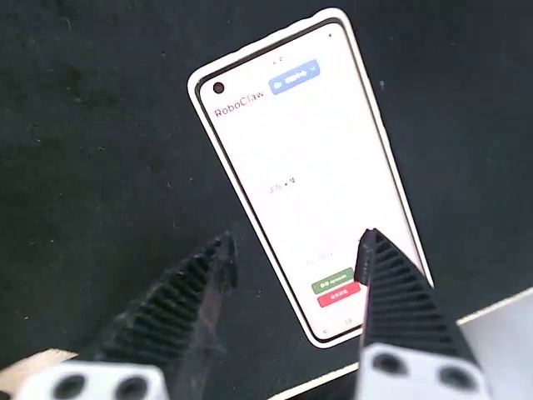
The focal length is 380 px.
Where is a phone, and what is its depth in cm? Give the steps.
Pixel: (308, 184)
Edges: (248, 215), (390, 148)
Apparent size = sqrt((390 - 248)^2 + (215 - 148)^2) = 157 px
Physical size ≈ 7.8 cm
Distance from the camera = focal length * physical size / apparent size = 380 * 7.8 / 157 = 18.9 cm
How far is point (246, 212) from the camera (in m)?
0.190
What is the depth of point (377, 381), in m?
0.071
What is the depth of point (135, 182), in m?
0.179
